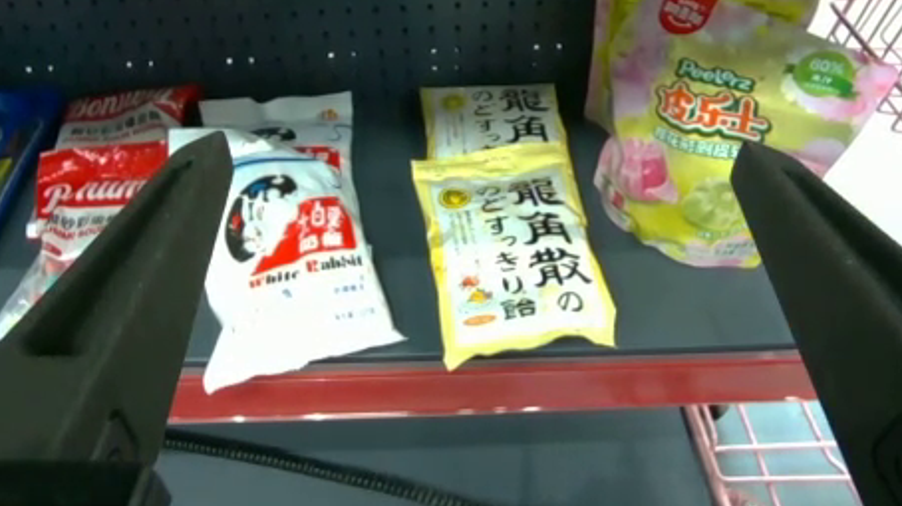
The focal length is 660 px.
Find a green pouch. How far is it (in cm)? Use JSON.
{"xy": [708, 118], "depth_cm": 39.0}
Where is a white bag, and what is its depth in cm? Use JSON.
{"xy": [291, 249], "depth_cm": 40.7}
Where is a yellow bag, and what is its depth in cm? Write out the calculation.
Location: (521, 249)
Endpoints: (431, 266), (584, 241)
Apparent size = √((584 - 431)² + (266 - 241)²) = 155 px
Real size ≈ 10.4 cm
Distance from the camera = focal length × real size / apparent size = 660 × 10.4 / 155 = 44.3 cm
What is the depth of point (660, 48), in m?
0.40
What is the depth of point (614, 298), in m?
0.43
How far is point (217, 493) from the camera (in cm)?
64.0
